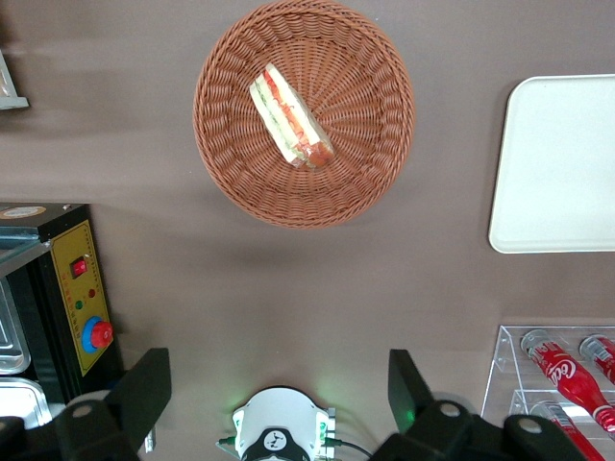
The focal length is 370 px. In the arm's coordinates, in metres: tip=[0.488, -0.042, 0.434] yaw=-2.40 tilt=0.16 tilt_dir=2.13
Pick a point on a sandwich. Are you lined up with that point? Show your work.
Sandwich: pixel (287, 118)
Going straight down, the gripper lands at: (308, 180)
Error right in the image ≈ -0.021 m
Error up in the image ≈ 0.091 m
Image right, in the arm's axes = (cos(yaw), sin(yaw)) = (cos(-2.40), sin(-2.40)) = (-0.737, -0.675)
Image up, in the arm's axes = (-sin(yaw), cos(yaw)) = (0.675, -0.737)
Move = error right × image right + error up × image up = -0.021 × (-0.737, -0.675) + 0.091 × (0.675, -0.737) = (0.077, -0.053) m
Target = tip + move = (0.488, -0.042) + (0.077, -0.053) = (0.565, -0.095) m
Length of the move = √(0.077² + (-0.053)²) = 0.093 m
Lined up (within 0.02 m)? 0.093 ≥ 0.02, so no
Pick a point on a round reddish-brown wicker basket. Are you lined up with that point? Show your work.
Round reddish-brown wicker basket: pixel (365, 86)
Going straight down, the gripper lands at: (308, 180)
Error right in the image ≈ 0.081 m
Error up in the image ≈ 0.131 m
Image right, in the arm's axes = (cos(yaw), sin(yaw)) = (cos(-2.40), sin(-2.40)) = (-0.737, -0.675)
Image up, in the arm's axes = (-sin(yaw), cos(yaw)) = (0.675, -0.737)
Move = error right × image right + error up × image up = 0.081 × (-0.737, -0.675) + 0.131 × (0.675, -0.737) = (0.029, -0.151) m
Target = tip + move = (0.488, -0.042) + (0.029, -0.151) = (0.517, -0.193) m
Length of the move = √(0.029² + (-0.151)²) = 0.154 m
Lined up (within 0.02 m)? 0.154 ≥ 0.02, so no
